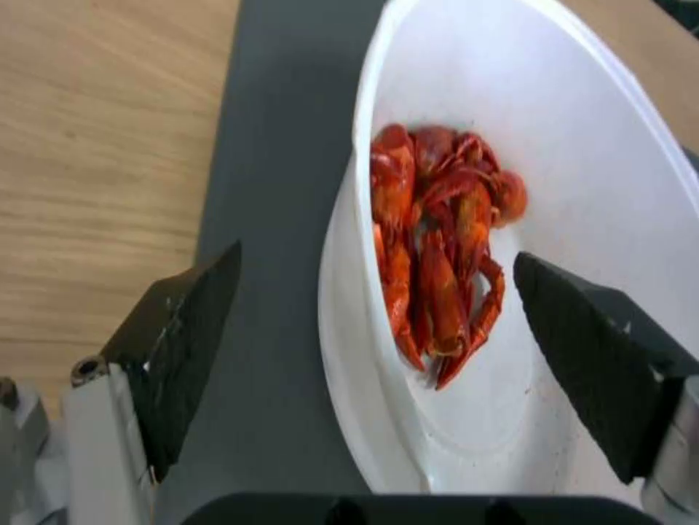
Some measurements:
Tell me if the spot at pixel [589, 216] is nearer to the camera than 40 cm.
=> yes
Straight-line distance, the spot at pixel [515, 217] to the spot at pixel [567, 53] (cm)? Roughly is fine.
=> 8 cm
From this vantage point, how far off is the spot at pixel [567, 53] (cm)? Roughly is fine.
=> 20 cm
